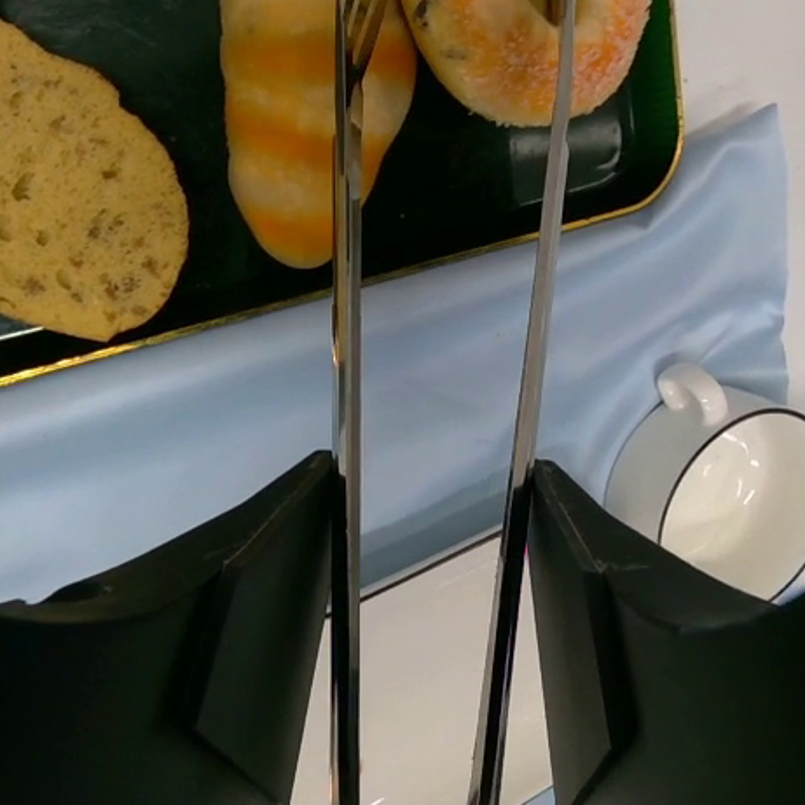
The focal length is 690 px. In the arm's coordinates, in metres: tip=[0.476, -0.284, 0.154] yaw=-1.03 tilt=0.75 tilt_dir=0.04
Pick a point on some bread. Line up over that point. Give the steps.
Bread: pixel (44, 203)
Where the gripper would land: (313, 367)
Gap right in the picture ≈ -0.079 m
Gap up in the picture ≈ 0.058 m
Picture right, in the arm's axes = (cos(yaw), sin(yaw)) = (cos(-1.03), sin(-1.03)) = (0.515, -0.857)
Picture up, in the arm's axes = (-sin(yaw), cos(yaw)) = (0.857, 0.515)
Move = gap right × picture right + gap up × picture up = -0.079 × (0.515, -0.857) + 0.058 × (0.857, 0.515) = (0.009, 0.098) m
New position = tip + move = (0.476, -0.284) + (0.009, 0.098) = (0.485, -0.186) m
Length of the move = √(0.009² + 0.098²) = 0.098 m
Lined up to begin with (within 0.02 m)? 0.098 ≥ 0.02, so no
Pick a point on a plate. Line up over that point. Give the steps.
Plate: pixel (460, 185)
Where the gripper would land: (313, 367)
Gap right in the picture ≈ 0.062 m
Gap up in the picture ≈ 0.067 m
Picture right, in the arm's axes = (cos(yaw), sin(yaw)) = (cos(-1.03), sin(-1.03)) = (0.515, -0.857)
Picture up, in the arm's axes = (-sin(yaw), cos(yaw)) = (0.857, 0.515)
Move = gap right × picture right + gap up × picture up = 0.062 × (0.515, -0.857) + 0.067 × (0.857, 0.515) = (0.089, -0.019) m
New position = tip + move = (0.476, -0.284) + (0.089, -0.019) = (0.565, -0.303) m
Length of the move = √(0.089² + (-0.019)²) = 0.091 m
Lined up to begin with (within 0.02 m)? 0.091 ≥ 0.02, so no
